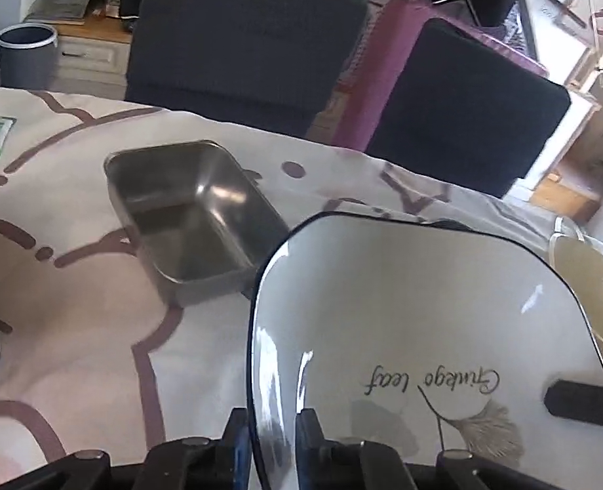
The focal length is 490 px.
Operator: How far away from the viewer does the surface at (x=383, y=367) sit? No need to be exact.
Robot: 8in
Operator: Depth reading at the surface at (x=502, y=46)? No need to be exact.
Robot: 68in
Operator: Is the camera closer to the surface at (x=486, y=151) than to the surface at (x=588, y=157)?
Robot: Yep
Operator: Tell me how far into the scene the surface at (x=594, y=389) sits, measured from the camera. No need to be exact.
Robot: 7in
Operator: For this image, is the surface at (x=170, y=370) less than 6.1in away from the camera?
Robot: Nope
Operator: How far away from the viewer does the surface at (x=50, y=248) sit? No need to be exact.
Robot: 13in
